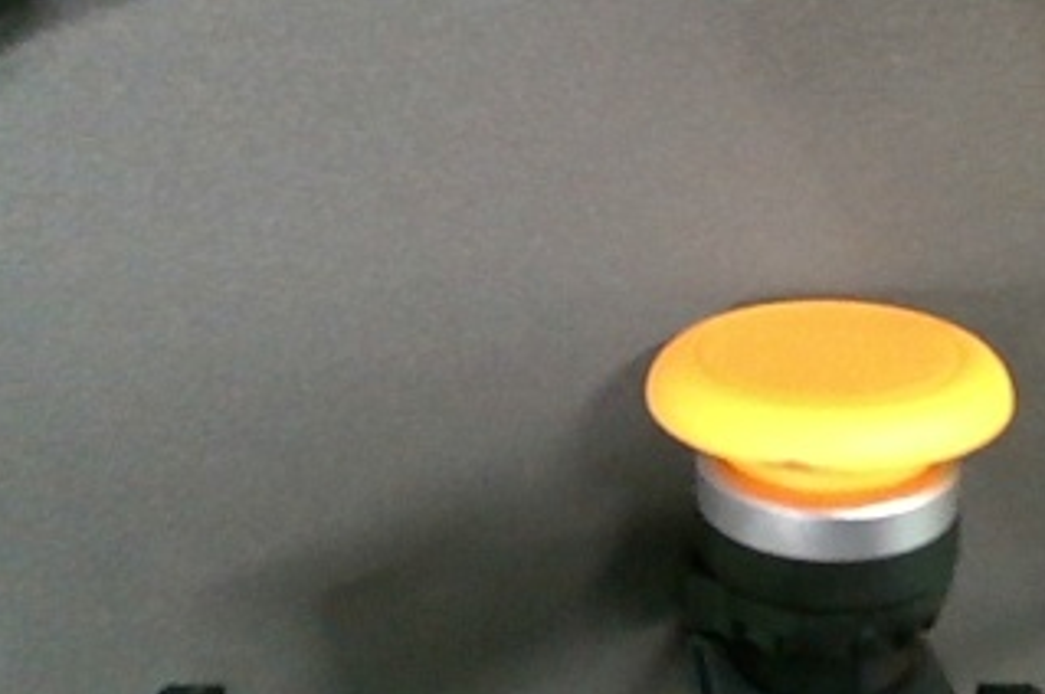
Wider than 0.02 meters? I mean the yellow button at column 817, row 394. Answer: Yes.
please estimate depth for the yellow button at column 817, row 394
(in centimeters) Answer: 13.1 centimeters.
